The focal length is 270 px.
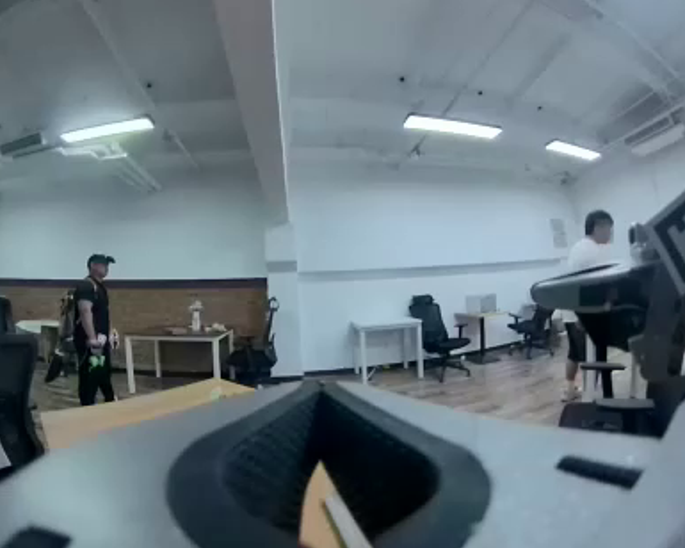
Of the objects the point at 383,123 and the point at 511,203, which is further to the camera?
the point at 511,203

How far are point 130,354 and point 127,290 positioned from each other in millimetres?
1028

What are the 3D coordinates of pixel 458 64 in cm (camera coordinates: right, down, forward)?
(123.3, -211.5, 219.2)

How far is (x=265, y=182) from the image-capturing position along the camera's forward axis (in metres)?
2.118

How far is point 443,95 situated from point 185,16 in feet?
8.815

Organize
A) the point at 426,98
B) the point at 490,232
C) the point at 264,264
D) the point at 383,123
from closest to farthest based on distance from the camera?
1. the point at 426,98
2. the point at 383,123
3. the point at 264,264
4. the point at 490,232

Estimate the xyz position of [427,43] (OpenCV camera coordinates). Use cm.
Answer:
(83.9, -211.9, 194.2)

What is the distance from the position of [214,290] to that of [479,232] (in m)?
4.007

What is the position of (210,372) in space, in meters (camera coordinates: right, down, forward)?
(-1.721, 1.343, 3.253)

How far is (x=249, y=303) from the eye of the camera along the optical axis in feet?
11.147

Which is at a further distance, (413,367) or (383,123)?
(413,367)

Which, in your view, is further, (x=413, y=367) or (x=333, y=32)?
(x=413, y=367)

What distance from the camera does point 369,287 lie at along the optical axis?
3696mm

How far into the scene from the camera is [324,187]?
3614mm

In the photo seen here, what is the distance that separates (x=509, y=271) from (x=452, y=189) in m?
1.650

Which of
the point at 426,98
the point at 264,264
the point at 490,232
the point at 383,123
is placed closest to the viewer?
the point at 426,98

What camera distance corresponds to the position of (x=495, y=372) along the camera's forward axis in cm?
304.7

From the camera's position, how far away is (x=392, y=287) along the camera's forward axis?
375.0 centimetres

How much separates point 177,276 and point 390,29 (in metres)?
3.692

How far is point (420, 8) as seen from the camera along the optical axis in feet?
5.102

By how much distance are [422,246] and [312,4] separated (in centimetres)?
319.2

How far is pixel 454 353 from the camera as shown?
12.653 ft

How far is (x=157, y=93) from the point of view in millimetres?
2016
